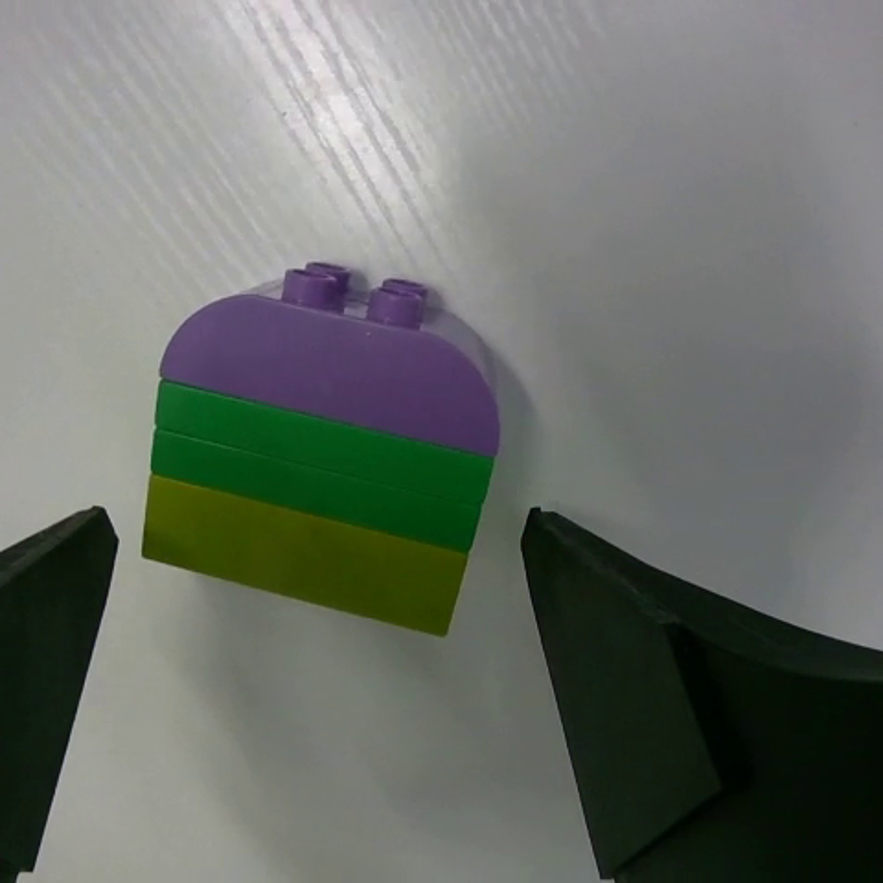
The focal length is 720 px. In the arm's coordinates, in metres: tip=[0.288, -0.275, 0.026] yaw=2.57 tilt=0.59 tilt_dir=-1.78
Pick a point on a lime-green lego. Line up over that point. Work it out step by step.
Lime-green lego: at (208, 532)
Spot straight below the gripper: (316, 532)
Error right in the image ≈ -0.019 m
Error up in the image ≈ 0.003 m
Image right, in the arm's axes = (cos(yaw), sin(yaw)) = (cos(2.57), sin(2.57)) = (-0.841, 0.541)
Image up, in the arm's axes = (-sin(yaw), cos(yaw)) = (-0.541, -0.841)
Move = error right * image right + error up * image up = -0.019 * (-0.841, 0.541) + 0.003 * (-0.541, -0.841) = (0.014, -0.013) m
New position = tip + move = (0.288, -0.275) + (0.014, -0.013) = (0.302, -0.288) m
Distance to move = sqrt(0.014^2 + (-0.013)^2) = 0.019 m
Lined up to begin with (within 0.02 m)? 0.019 < 0.02, so yes
